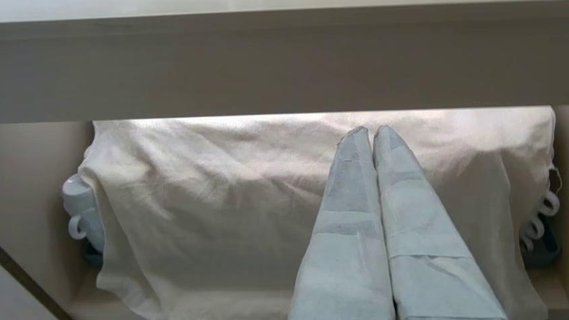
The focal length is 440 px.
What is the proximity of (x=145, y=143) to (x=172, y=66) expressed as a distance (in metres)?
0.36

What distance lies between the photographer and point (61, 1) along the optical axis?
1.316 ft

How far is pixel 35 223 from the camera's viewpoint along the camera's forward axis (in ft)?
2.28

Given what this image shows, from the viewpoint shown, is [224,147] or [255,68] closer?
[255,68]

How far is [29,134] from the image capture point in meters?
0.68

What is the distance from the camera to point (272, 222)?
0.69m

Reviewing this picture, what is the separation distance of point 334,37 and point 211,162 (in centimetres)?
39.6

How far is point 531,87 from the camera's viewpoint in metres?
0.36

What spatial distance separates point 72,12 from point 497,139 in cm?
53.5

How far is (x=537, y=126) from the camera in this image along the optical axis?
0.61 meters

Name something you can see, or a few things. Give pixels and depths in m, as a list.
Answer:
- white cloth [199,213]: 0.706 m

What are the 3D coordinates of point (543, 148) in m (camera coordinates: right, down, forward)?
(0.380, -0.017, 0.599)

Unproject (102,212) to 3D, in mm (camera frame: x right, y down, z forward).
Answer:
(-280, 82, 716)

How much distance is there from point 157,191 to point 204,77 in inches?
14.07

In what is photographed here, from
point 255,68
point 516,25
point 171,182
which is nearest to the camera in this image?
point 516,25

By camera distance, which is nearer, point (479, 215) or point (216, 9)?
point (216, 9)

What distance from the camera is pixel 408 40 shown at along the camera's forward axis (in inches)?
13.58

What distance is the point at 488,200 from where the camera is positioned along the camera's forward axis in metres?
0.60
